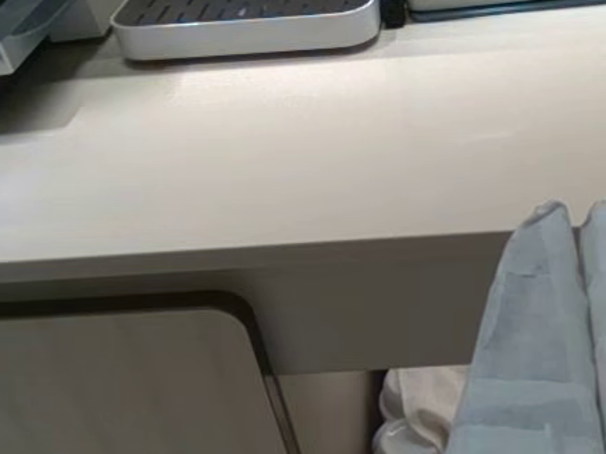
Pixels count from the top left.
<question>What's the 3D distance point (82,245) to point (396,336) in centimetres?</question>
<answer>17.9cm</answer>
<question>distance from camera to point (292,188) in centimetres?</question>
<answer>53.8cm</answer>
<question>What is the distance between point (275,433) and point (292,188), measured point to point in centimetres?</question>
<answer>15.6cm</answer>
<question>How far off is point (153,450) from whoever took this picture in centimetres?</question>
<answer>60.2cm</answer>
